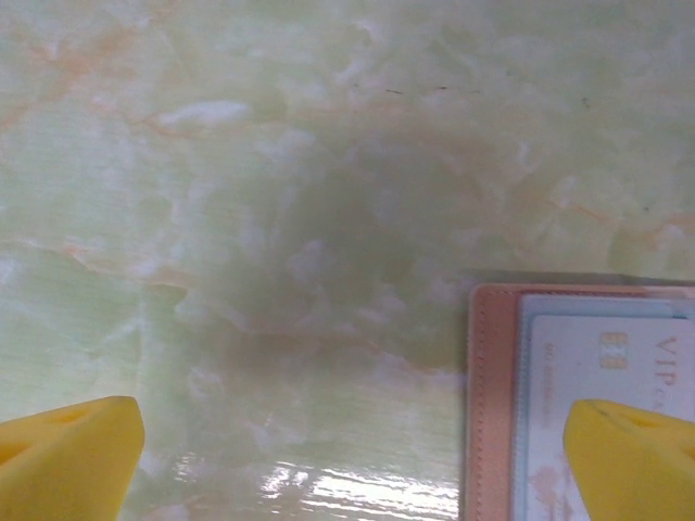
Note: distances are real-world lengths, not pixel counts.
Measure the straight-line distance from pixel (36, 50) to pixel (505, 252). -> about 177 mm
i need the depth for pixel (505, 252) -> about 147 mm
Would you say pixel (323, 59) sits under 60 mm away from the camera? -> no
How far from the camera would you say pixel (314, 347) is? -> about 144 mm
